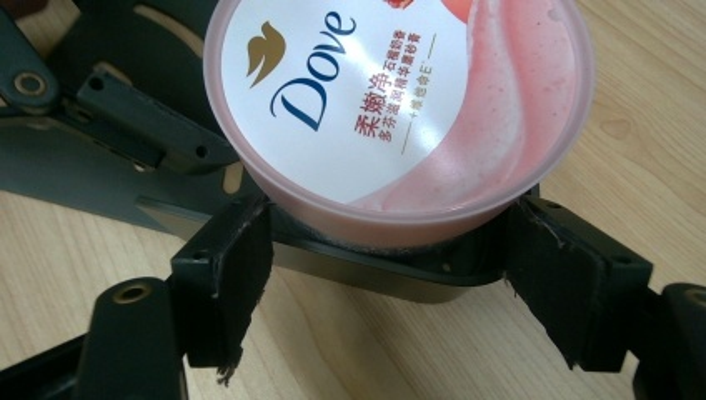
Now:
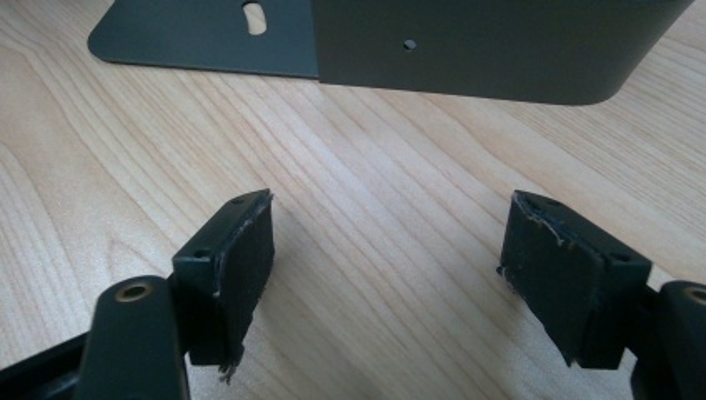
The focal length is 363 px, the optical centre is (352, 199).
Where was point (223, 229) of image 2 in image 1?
on the gripper
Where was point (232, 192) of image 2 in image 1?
hidden
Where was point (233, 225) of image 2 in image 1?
on the gripper
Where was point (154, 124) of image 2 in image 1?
[18, 271]
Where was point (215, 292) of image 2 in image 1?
on the gripper
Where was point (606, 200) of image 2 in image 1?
out of view
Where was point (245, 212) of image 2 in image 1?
on the gripper
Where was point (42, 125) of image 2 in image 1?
out of view
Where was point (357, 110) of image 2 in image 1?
hidden
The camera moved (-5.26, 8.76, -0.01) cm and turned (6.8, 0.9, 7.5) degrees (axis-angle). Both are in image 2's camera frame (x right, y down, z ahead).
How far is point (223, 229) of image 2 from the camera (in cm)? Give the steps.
Same point in image 1: it moves with the camera, so can't triangulate
Estimated depth ≈ 7.0 cm
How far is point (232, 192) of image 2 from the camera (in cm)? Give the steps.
Same point in image 1: hidden, so can't triangulate
Estimated depth ≈ 11.7 cm
